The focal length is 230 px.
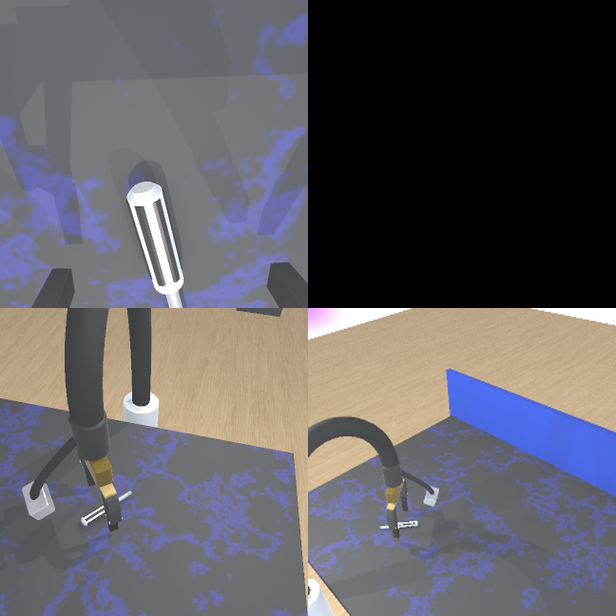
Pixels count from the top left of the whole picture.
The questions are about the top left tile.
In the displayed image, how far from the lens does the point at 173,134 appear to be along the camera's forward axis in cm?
11.3

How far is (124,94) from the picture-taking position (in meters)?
0.105

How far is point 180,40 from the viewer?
10.0cm

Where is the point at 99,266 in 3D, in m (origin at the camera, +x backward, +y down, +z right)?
(-0.136, 0.067, -0.033)

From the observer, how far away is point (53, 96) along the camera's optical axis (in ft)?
0.341

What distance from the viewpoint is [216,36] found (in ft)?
0.330

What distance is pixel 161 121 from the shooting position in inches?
4.35

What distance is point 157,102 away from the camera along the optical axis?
0.108m

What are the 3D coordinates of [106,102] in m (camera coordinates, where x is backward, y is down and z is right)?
(-0.106, -0.024, -0.022)

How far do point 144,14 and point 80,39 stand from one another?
2.8 centimetres

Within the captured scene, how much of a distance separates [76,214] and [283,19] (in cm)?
13.3

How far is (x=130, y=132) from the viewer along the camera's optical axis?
4.38 inches
